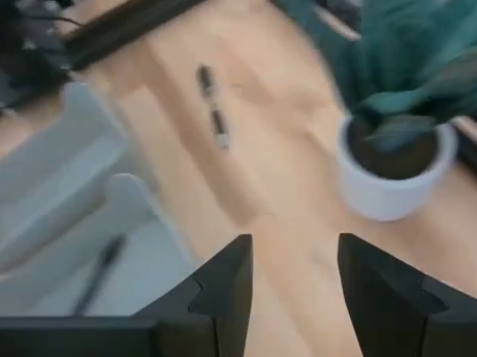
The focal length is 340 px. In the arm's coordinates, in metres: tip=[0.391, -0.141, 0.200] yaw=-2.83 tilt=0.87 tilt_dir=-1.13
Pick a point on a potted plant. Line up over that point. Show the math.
Potted plant: at (438, 50)
Going straight down, the gripper lands at: (312, 326)
Offset right in the picture ≈ 0.091 m
Offset up in the picture ≈ 0.136 m
Picture right, in the arm's axes = (cos(yaw), sin(yaw)) = (cos(-2.83), sin(-2.83)) = (-0.952, -0.307)
Picture up, in the arm's axes = (-sin(yaw), cos(yaw)) = (0.307, -0.952)
Move = offset right · picture right + offset up · picture up = 0.091 · (-0.952, -0.307) + 0.136 · (0.307, -0.952) = (-0.045, -0.157) m
Goal = tip + move = (0.391, -0.141) + (-0.045, -0.157) = (0.346, -0.298) m
Length of the move = √((-0.045)² + (-0.157)²) = 0.163 m
Already lined up (within 0.02 m)? 0.163 ≥ 0.02, so no
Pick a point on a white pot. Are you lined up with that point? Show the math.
White pot: at (384, 199)
Going straight down, the gripper lands at: (312, 326)
Offset right in the picture ≈ 0.071 m
Offset up in the picture ≈ 0.096 m
Picture right, in the arm's axes = (cos(yaw), sin(yaw)) = (cos(-2.83), sin(-2.83)) = (-0.952, -0.307)
Picture up, in the arm's axes = (-sin(yaw), cos(yaw)) = (0.307, -0.952)
Move = offset right · picture right + offset up · picture up = 0.071 · (-0.952, -0.307) + 0.096 · (0.307, -0.952) = (-0.038, -0.113) m
Goal = tip + move = (0.391, -0.141) + (-0.038, -0.113) = (0.353, -0.254) m
Length of the move = √((-0.038)² + (-0.113)²) = 0.119 m
Lined up (within 0.02 m)? 0.119 ≥ 0.02, so no
